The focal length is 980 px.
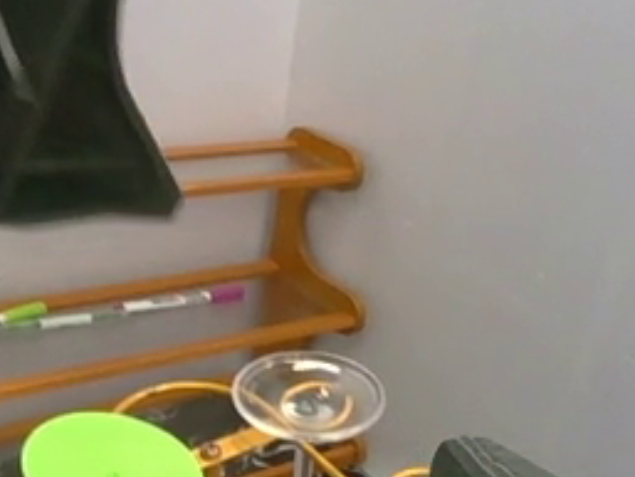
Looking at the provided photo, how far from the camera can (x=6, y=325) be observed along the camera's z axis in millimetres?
816

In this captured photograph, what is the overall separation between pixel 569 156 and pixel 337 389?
1.335 ft

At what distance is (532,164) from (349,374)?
1.328 feet

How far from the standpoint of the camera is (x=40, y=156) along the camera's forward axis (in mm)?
302

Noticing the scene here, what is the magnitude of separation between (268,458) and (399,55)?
40.2 cm

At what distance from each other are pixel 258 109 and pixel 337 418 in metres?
0.586

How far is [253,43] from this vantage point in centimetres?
94.6

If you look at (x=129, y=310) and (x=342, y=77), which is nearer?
(x=129, y=310)

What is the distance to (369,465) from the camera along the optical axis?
98.4 centimetres

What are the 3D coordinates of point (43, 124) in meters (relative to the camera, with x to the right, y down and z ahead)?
(-0.083, -0.034, 0.293)

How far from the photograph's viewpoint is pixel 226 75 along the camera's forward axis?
0.937 m

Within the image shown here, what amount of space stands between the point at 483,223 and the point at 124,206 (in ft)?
1.839

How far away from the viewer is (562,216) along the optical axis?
802mm

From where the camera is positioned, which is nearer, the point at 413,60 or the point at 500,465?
the point at 500,465

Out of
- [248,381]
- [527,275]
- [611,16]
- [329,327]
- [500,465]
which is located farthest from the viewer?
[329,327]

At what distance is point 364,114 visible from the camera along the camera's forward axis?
936 millimetres

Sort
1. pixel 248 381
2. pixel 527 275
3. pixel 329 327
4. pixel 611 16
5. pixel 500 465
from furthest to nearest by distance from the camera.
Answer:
pixel 329 327
pixel 527 275
pixel 611 16
pixel 248 381
pixel 500 465

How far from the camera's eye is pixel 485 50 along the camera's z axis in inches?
32.75

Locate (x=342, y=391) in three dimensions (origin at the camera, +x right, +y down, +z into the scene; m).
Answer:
(0.011, 0.071, 0.449)

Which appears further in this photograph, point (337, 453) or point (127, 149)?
point (337, 453)

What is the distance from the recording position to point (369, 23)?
91.7 centimetres

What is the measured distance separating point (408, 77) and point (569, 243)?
210mm

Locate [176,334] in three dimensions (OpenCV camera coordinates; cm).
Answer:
(-13.6, 9.3, 92.6)
